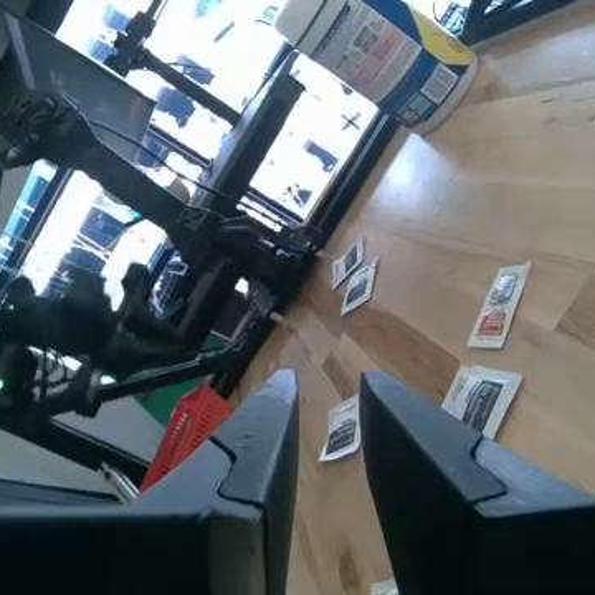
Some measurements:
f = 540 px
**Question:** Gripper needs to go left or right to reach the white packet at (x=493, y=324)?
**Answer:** right

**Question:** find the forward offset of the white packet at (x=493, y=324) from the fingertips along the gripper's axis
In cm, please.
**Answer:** 22.0

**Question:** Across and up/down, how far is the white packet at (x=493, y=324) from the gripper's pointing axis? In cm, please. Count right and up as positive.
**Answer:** 12.2, -7.9

